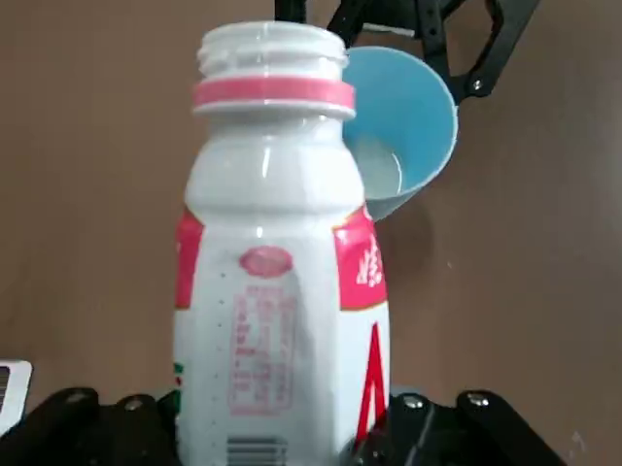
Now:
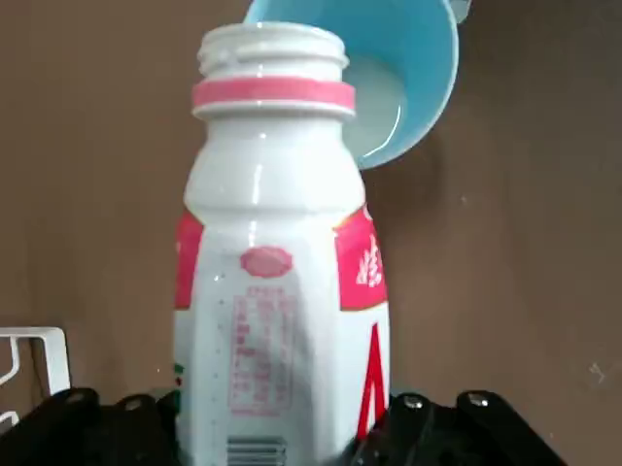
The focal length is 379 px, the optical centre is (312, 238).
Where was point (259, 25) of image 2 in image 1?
moved
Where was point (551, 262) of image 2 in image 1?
[527, 328]
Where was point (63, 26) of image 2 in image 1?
[122, 90]
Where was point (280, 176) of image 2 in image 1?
moved
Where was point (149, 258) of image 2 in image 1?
[150, 294]
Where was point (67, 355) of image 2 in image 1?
[27, 395]
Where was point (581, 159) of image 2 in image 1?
[544, 242]
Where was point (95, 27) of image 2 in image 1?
[149, 94]
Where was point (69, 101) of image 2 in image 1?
[109, 146]
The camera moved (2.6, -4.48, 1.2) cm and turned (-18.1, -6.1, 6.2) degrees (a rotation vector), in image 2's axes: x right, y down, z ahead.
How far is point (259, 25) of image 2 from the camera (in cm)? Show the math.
In image 1: it moved, so can't triangulate
Depth ≈ 8.6 cm
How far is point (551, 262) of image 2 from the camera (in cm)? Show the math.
In image 1: (527, 328)
Lens distortion: small
With the camera's turn undone = (527, 328) rotated by (18.1, 6.1, -6.2) degrees = (583, 181)
Parallax in y = 181 - 262 = -81 px
Pixels from centre = 181 - 238 = -57 px
Depth = (focal length * move down - pixels from centre * move ahead) / parallax = (379 * (-4.48) - (-57) * 1.2) / (-81) = (-1697.92 - (-68.4)) / (-81) = -1629.52 / (-81) = 20.1 cm
